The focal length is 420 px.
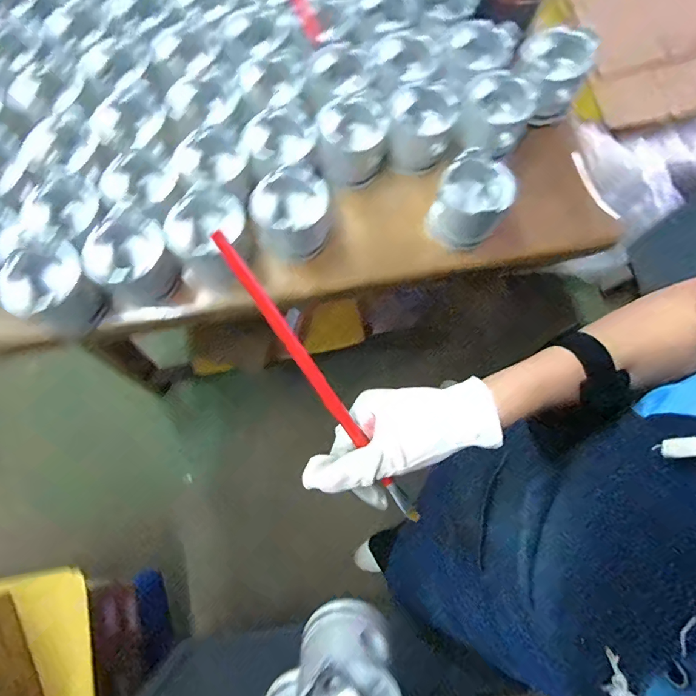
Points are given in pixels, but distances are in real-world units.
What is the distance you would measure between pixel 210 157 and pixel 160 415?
4.676 ft

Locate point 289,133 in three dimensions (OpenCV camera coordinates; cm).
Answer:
(-8.2, -28.5, 58.0)

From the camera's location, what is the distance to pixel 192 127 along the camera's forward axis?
1.959 feet

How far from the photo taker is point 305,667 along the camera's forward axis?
0.360m

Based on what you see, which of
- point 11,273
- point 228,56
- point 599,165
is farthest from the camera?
point 599,165

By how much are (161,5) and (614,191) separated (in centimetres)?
141.5

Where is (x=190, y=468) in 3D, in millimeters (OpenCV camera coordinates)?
(-672, 518, 1677)

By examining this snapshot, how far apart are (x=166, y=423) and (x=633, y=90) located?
219.2 centimetres

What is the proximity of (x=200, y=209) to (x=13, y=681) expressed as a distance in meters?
0.881

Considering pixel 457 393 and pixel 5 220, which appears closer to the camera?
pixel 457 393

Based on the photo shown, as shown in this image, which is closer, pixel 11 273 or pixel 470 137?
pixel 11 273

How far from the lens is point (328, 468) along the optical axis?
27.3 cm

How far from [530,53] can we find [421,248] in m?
0.319

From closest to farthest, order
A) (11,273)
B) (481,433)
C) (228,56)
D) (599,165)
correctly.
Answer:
(481,433), (11,273), (228,56), (599,165)

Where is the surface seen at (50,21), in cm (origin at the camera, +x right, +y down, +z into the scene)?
(-44.4, -47.9, 62.3)

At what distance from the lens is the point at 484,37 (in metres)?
0.649

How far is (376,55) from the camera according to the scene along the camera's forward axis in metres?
0.629

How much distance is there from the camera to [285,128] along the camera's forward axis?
0.580 meters

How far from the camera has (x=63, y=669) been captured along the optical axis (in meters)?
0.733

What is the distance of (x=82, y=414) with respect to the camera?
1519 mm

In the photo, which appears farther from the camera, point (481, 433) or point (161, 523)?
point (161, 523)

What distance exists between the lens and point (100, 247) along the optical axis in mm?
495

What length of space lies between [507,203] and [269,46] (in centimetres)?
40.3
